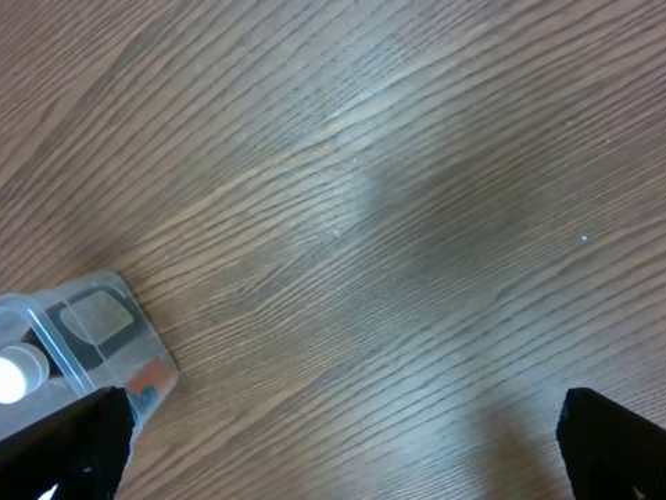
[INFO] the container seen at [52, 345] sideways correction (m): left 0.17
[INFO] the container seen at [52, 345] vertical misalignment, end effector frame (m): down 0.09
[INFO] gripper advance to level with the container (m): 0.15
